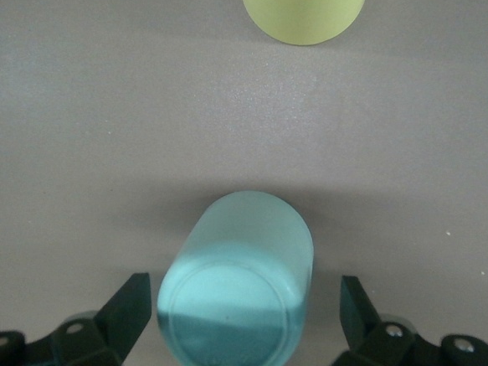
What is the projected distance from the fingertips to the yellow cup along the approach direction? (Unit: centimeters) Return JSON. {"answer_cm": 0.6}
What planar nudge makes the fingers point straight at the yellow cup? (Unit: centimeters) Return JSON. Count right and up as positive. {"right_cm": 2.6, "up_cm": 13.8}
